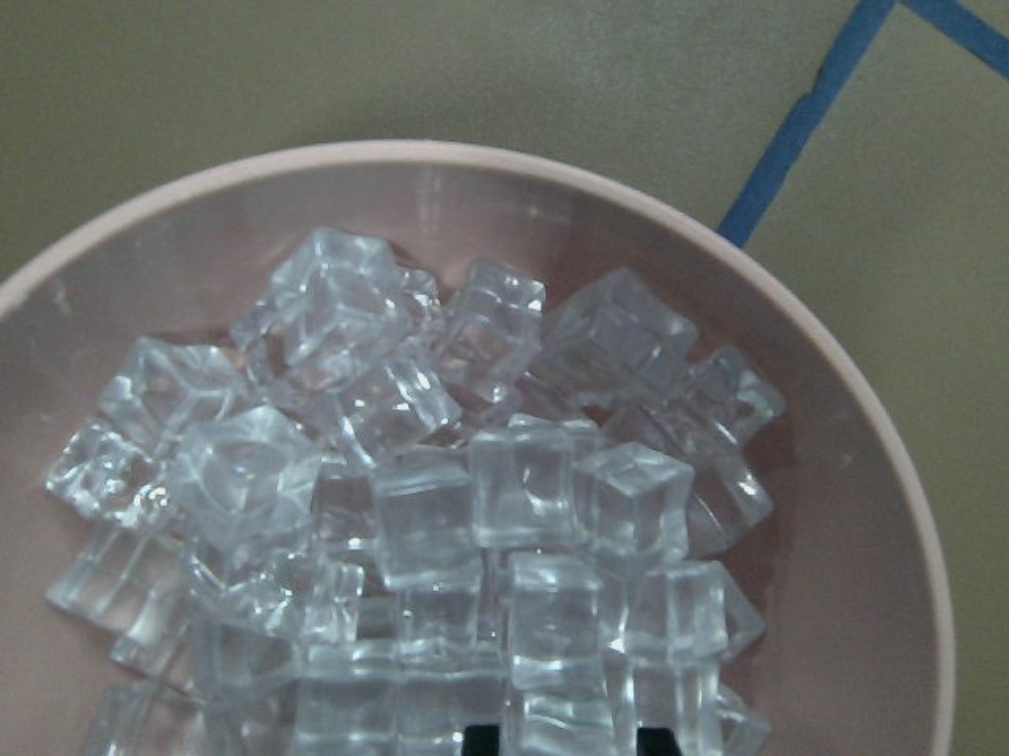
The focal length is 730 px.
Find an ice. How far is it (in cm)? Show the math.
Location: (521, 465)
Edges: (519, 428), (525, 546)
Apparent size = sqrt((525 - 519)^2 + (546 - 428)^2) = 118 px
Real size ≈ 2.7 cm
Depth = focal length * real size / apparent size = 730 * 2.7 / 118 = 16.7 cm
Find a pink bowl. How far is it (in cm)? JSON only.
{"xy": [848, 673], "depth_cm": 15.9}
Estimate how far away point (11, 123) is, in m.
0.208
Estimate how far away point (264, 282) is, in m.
0.161
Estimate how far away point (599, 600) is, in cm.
16.4
